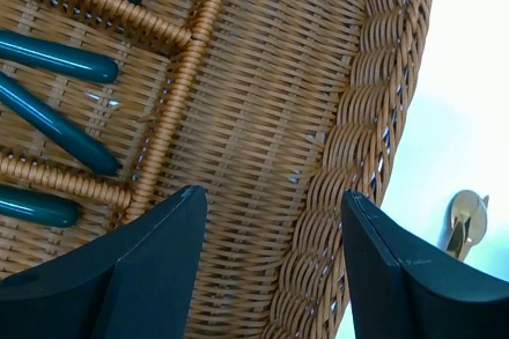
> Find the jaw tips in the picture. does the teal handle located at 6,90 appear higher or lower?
In the picture, the teal handle located at 6,90 appears higher than the jaw tips.
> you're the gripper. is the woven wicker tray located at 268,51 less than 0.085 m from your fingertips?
No
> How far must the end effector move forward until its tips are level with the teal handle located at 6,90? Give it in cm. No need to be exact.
8 cm.
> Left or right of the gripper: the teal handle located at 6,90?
My answer: left.
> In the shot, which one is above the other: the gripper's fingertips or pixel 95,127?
In the shot, pixel 95,127 is above the gripper's fingertips.
